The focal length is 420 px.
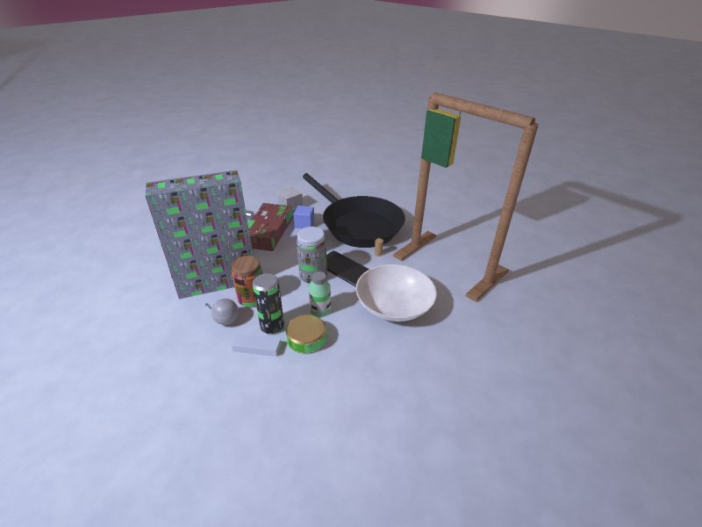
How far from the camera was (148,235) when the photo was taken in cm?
120.5

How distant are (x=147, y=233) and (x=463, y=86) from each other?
1999 mm

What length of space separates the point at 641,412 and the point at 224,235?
90.3 centimetres

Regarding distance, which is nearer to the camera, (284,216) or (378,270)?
(378,270)

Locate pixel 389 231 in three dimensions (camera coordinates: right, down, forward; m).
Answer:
(0.112, -0.094, 1.230)

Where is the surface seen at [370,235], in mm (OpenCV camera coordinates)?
(57, -80, 1211)

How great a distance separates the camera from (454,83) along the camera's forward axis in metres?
2.50

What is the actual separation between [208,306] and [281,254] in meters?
0.25

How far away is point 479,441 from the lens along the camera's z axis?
2.375 ft

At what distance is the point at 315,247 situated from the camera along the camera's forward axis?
0.98 meters

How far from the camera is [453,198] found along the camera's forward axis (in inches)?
55.11

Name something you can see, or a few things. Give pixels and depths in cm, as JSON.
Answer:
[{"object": "can", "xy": [305, 334], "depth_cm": 86.8}, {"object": "box", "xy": [200, 229], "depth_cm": 91.0}, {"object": "block", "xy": [256, 344], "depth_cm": 86.6}, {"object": "phone", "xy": [344, 267], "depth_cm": 108.7}]

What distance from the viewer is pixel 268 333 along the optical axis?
0.91m

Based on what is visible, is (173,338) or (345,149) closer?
(173,338)

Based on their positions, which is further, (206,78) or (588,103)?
(206,78)

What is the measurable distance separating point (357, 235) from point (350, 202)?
0.486ft

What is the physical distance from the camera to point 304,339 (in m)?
0.86

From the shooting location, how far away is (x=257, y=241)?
114.2 centimetres
